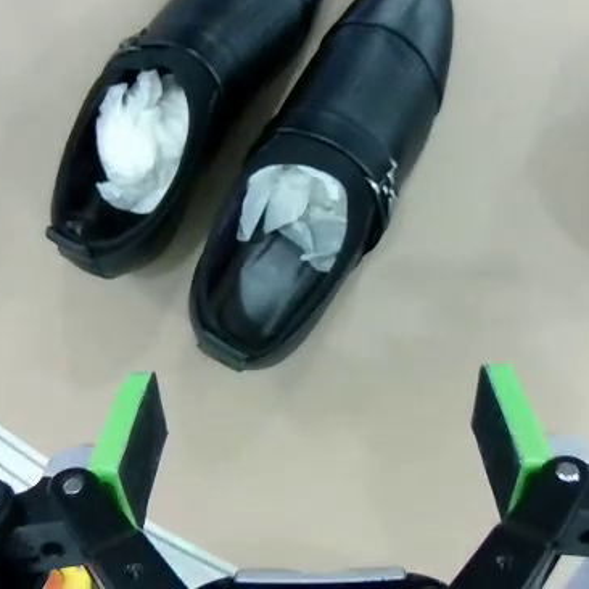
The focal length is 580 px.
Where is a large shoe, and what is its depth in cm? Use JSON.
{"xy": [234, 24], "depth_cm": 30.8}
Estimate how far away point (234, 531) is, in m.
0.365
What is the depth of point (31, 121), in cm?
37.2
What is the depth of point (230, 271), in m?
0.315
